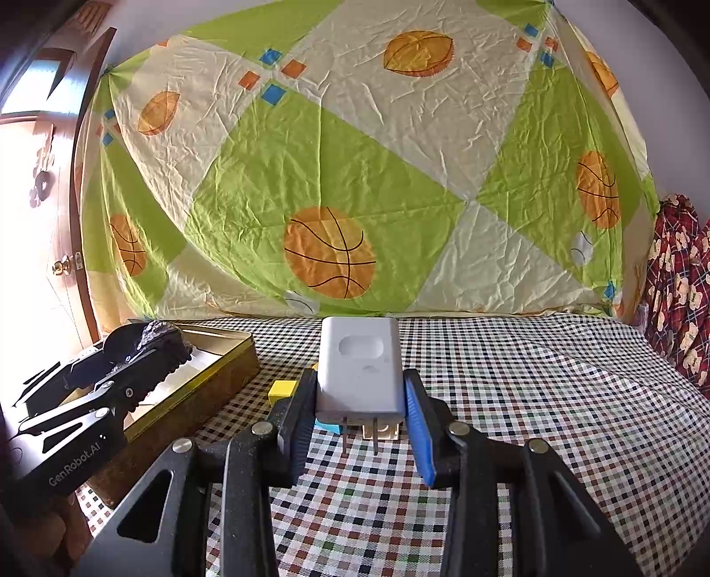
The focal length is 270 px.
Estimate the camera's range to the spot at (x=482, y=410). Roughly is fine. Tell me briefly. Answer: Looks like 24cm.
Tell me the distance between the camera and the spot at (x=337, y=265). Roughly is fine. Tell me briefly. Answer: About 45cm.
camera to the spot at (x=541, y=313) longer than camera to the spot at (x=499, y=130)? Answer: yes
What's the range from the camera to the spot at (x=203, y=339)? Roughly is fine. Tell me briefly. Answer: 38cm or so.
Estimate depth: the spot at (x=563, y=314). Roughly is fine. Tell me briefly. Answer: 42cm from the camera.
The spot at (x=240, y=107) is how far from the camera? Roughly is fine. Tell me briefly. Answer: 37cm from the camera.
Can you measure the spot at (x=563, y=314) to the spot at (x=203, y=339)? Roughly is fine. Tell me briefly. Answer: It's about 64cm.
